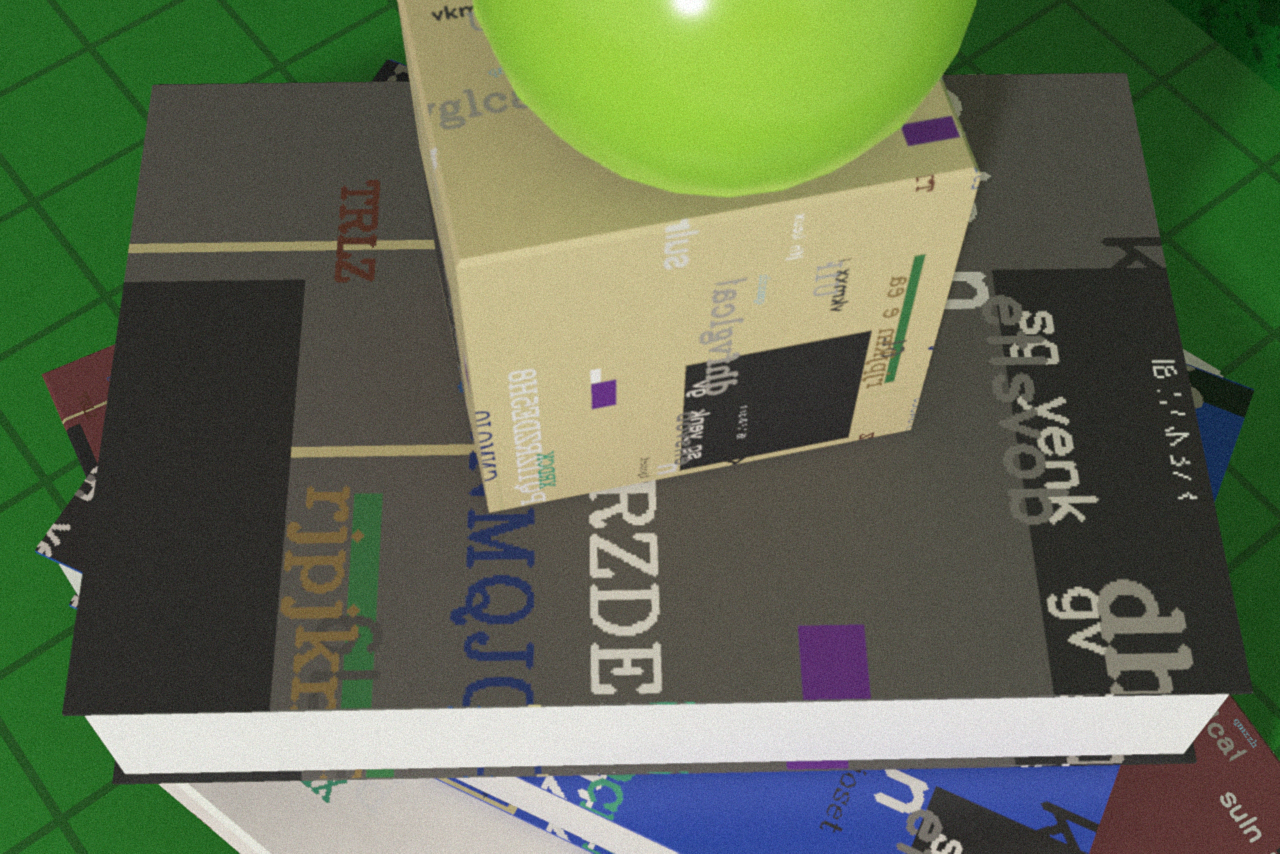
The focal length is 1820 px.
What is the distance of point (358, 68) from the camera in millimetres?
549

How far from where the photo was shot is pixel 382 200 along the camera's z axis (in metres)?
0.32

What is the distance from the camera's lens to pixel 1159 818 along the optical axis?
1.171 feet

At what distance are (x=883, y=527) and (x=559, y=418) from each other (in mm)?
57

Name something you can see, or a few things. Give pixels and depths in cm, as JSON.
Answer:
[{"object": "box", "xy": [670, 287], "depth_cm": 24.6}]

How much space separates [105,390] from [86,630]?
0.13 metres

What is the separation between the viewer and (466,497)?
0.29 m

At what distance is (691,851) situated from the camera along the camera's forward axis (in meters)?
0.30

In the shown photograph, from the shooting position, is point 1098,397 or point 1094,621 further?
point 1098,397

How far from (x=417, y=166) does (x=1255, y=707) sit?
0.26 m

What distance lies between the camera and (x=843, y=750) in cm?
29.9

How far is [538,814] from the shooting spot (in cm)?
32.1

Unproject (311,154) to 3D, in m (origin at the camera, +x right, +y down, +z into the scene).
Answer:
(-0.059, -0.049, 0.327)

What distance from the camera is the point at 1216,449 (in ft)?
1.10

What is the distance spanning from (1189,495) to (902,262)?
74mm

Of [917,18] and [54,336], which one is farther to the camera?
[54,336]

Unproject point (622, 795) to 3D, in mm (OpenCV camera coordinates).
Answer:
(-3, 61, 301)

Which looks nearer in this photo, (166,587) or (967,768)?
(166,587)
